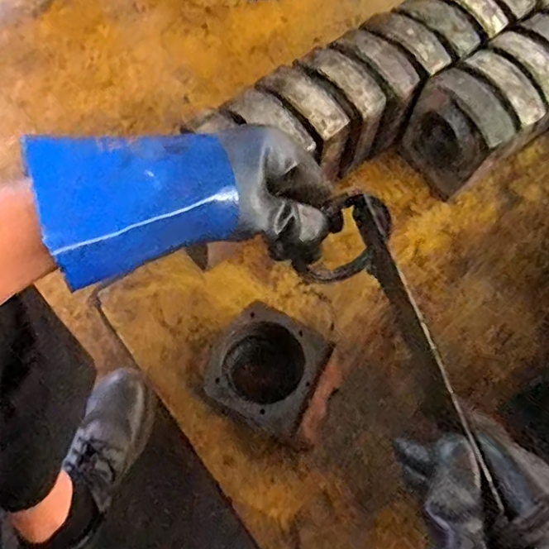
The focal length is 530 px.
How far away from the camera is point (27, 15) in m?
1.136

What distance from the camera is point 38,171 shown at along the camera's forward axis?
11.66 inches

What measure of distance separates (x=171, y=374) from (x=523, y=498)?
2.098ft

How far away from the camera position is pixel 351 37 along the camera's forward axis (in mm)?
924

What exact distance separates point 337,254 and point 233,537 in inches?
18.70

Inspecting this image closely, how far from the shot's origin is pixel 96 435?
723mm

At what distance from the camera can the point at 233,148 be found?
1.126 feet

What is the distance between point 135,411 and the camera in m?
0.748

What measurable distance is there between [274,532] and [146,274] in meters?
0.453

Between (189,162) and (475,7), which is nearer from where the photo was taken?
(189,162)

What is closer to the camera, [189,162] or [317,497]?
[189,162]

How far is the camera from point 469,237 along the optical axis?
0.978 m

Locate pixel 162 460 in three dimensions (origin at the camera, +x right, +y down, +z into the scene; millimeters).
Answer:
(-167, 278, 783)

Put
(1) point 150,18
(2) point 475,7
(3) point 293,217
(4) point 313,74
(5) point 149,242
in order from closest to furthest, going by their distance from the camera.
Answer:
(5) point 149,242 < (3) point 293,217 < (4) point 313,74 < (2) point 475,7 < (1) point 150,18

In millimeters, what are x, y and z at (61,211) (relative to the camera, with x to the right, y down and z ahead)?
(-119, -35, 293)

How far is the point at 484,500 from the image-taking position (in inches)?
10.02

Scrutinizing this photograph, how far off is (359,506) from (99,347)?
464mm

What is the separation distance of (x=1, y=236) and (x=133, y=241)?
76mm

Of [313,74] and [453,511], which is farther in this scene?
[313,74]

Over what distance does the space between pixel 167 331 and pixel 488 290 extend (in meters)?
0.565

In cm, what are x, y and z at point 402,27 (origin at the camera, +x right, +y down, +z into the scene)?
(22.3, -43.1, 91.8)

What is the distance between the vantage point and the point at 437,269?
948 millimetres

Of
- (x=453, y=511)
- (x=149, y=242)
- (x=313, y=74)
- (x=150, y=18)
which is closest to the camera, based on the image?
(x=453, y=511)
